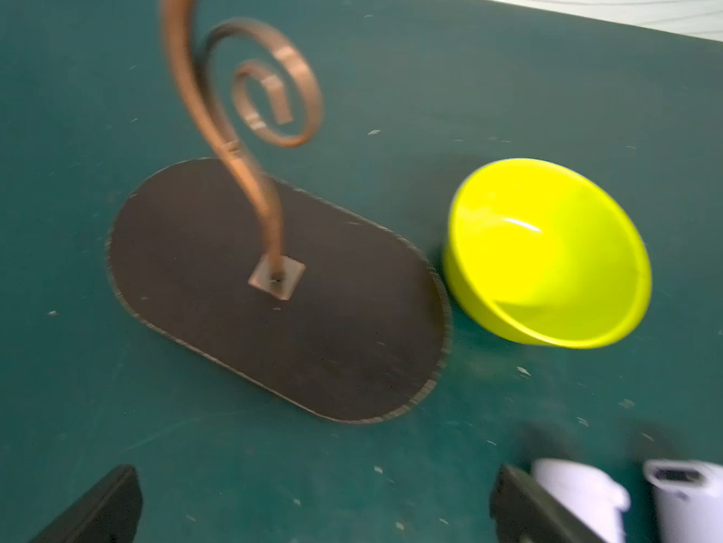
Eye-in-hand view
Tell me the distance from the viewpoint to pixel <231, 518>. Answer in inches. Number only. 7.1
Give me the depth of pixel <585, 198>. Answer in inches. Number only. 10.1
From this vantage point, how far off is pixel <475, 148>? Answer in inches. Number only. 12.5
